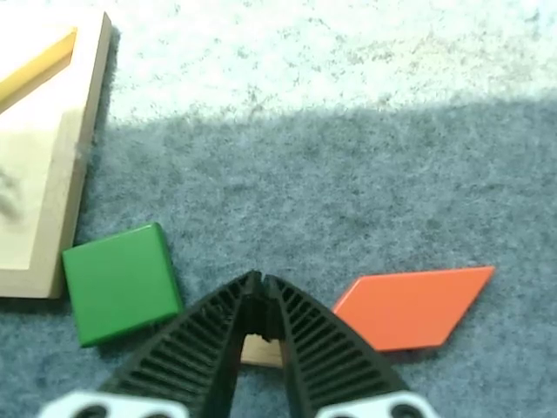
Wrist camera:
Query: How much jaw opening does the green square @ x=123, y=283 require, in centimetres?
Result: approx. 3.6 centimetres
